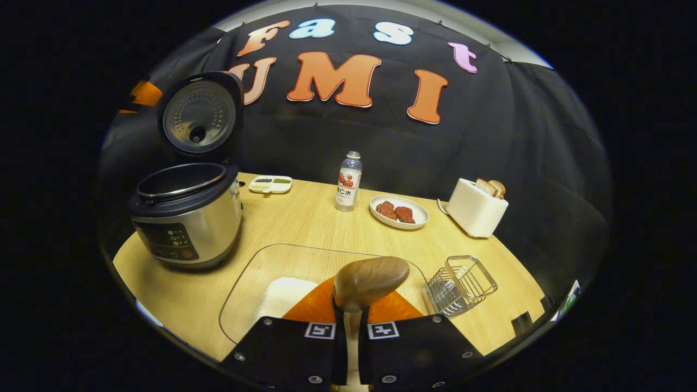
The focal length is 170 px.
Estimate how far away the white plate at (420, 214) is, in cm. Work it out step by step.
True span ≈ 20.2 cm
Edges: (369, 202), (427, 222)
Apparent span = √((427 - 369)² + (222 - 202)²) = 61 px
Distance = focal length · true span / apparent span = 170 · 20.2 / 61 = 56.3 cm
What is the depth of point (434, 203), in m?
0.719
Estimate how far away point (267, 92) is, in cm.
57.1
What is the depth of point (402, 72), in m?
0.522
